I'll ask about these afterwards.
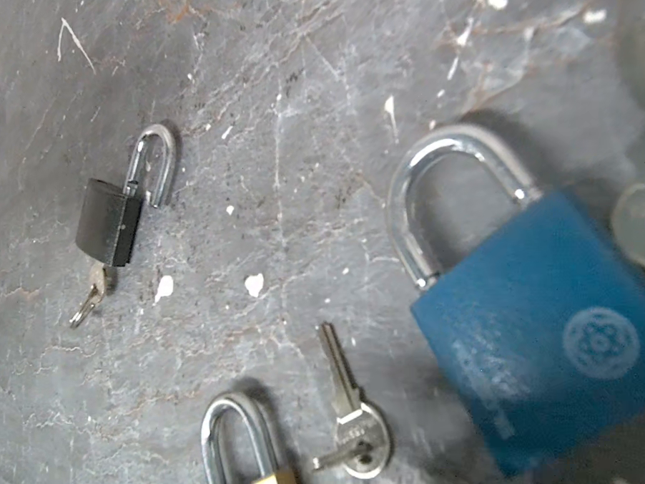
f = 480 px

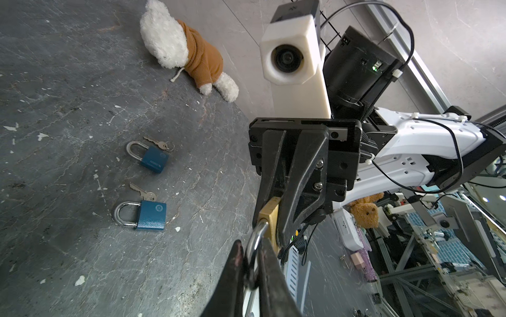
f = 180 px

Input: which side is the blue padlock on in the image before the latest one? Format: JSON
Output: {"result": "right"}
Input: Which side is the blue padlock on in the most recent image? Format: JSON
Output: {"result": "left"}
